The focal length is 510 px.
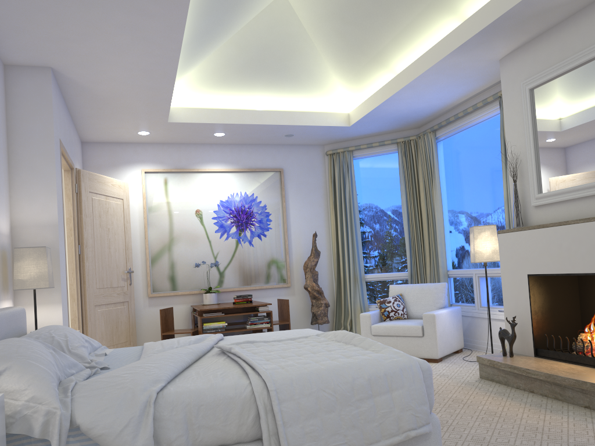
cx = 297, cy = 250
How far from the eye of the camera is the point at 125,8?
2985 millimetres

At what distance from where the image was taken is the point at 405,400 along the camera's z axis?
205 centimetres

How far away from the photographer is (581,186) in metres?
3.39

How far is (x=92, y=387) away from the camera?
1.84 meters

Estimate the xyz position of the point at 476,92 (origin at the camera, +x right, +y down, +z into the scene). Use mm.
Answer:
(1706, -1504, 4896)

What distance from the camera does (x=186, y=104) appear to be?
17.6 ft

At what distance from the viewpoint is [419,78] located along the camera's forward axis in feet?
14.5

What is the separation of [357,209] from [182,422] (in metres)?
4.80

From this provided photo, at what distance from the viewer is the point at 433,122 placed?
5.76m

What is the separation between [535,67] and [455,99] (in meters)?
1.32

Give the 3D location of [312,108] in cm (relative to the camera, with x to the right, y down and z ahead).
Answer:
(17, -160, 577)

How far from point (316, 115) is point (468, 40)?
7.22 ft

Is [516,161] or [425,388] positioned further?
[516,161]

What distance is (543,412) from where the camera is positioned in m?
3.01

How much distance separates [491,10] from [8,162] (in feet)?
11.4

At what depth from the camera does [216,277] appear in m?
6.07

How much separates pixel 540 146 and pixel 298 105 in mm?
2752

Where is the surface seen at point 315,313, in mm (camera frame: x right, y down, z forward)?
(210, 752, 6110)

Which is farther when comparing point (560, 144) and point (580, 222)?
point (560, 144)

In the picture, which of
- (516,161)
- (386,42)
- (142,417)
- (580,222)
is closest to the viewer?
(142,417)

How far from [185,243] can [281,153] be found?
1636mm

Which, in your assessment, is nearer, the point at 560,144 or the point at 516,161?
the point at 560,144

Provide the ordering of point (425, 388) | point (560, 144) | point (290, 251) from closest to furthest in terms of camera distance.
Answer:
point (425, 388) → point (560, 144) → point (290, 251)
